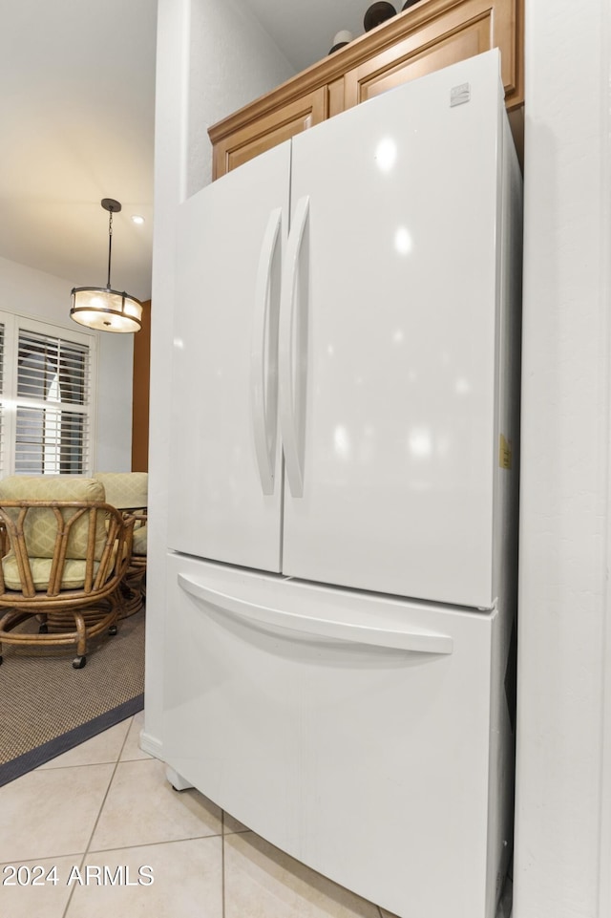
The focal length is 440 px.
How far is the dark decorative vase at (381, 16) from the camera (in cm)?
148.8
